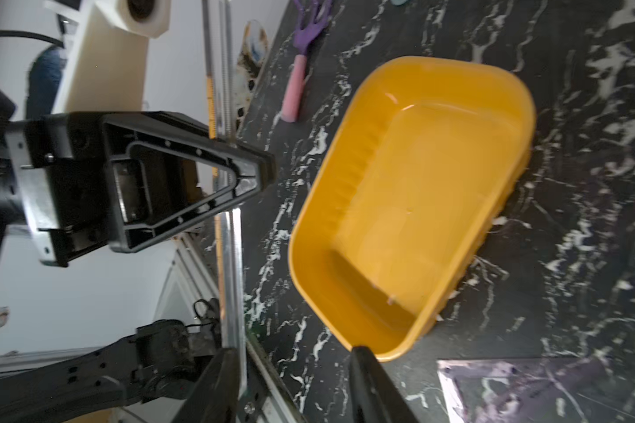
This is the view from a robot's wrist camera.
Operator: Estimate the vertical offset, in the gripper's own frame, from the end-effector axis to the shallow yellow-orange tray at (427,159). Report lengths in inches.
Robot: down: 1.0 in
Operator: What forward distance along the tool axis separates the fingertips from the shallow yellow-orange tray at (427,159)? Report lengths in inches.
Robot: 9.4 in
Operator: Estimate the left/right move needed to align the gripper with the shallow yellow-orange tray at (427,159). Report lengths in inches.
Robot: right: 5.5 in
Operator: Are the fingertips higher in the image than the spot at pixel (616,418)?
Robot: yes
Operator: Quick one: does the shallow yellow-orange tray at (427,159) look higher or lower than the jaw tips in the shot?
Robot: higher
